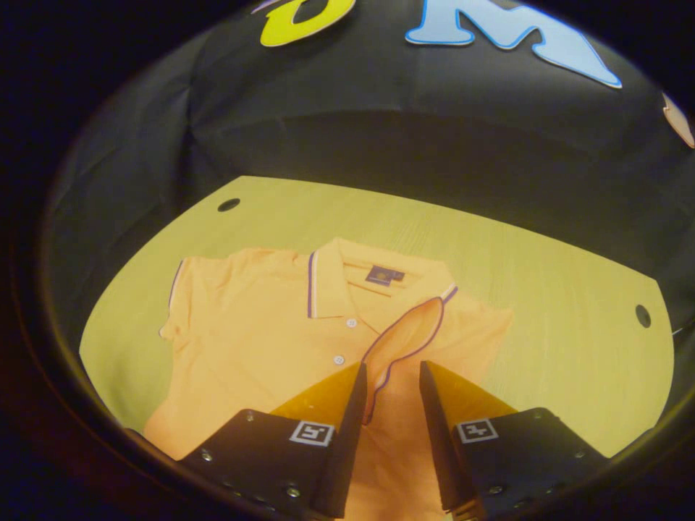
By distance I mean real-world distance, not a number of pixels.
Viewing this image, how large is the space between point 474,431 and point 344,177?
494mm

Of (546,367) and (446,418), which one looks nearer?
(446,418)

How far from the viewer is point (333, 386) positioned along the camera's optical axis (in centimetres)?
11.4

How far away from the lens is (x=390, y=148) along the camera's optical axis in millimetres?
369

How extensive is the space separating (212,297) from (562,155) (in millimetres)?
561

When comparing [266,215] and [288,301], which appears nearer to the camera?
[288,301]

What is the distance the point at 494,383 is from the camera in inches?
6.00

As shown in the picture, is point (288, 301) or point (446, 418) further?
point (288, 301)

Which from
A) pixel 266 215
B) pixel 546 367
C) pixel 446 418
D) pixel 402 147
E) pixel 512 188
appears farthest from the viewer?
pixel 266 215

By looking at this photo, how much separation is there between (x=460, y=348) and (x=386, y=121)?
0.402 meters

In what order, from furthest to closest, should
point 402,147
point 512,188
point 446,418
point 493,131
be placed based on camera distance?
point 402,147
point 512,188
point 493,131
point 446,418

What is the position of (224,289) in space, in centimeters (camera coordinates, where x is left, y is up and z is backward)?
(16.6, -4.1, -27.8)

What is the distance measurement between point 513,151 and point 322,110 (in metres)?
0.361

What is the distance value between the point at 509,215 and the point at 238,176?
0.738 m

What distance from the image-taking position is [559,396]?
114mm

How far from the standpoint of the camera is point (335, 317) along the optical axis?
0.229 m

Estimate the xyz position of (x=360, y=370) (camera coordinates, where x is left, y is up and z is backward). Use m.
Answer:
(-0.005, -0.081, -0.136)

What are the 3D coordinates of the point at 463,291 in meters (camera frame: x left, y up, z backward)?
(-0.133, -0.042, -0.242)

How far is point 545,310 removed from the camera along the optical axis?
201mm

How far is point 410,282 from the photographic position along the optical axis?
25.5 centimetres

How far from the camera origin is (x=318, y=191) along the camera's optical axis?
1.565ft

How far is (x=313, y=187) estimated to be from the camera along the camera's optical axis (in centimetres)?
49.5

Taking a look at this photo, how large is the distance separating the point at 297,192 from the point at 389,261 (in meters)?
0.311
